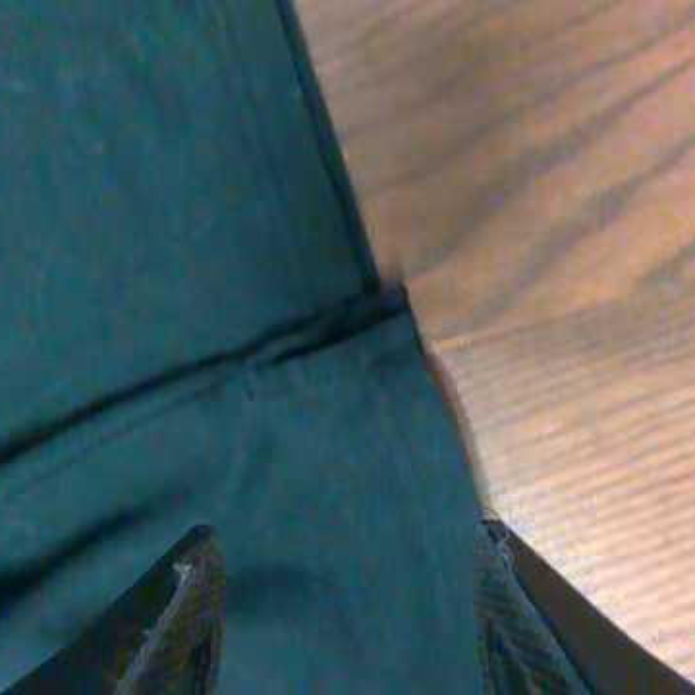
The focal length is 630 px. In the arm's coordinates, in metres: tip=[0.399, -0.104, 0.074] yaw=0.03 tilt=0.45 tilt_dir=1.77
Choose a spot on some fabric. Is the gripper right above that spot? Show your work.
Fabric: pixel (76, 356)
Where the gripper would land: (368, 472)
Gap right in the image ≈ -0.086 m
Gap up in the image ≈ 0.033 m
Image right, in the arm's axes = (cos(yaw), sin(yaw)) = (cos(0.03), sin(0.03)) = (1.000, 0.030)
Image up, in the arm's axes = (-sin(yaw), cos(yaw)) = (-0.030, 1.000)
Move = gap right · image right + gap up · image up = -0.086 · (1.000, 0.030) + 0.033 · (-0.030, 1.000) = (-0.087, 0.030) m
Target = tip + move = (0.399, -0.104) + (-0.087, 0.030) = (0.312, -0.074) m
Distance to move = √((-0.087)² + 0.030²) = 0.092 m
Lined up (within 0.02 m)? 0.092 ≥ 0.02, so no
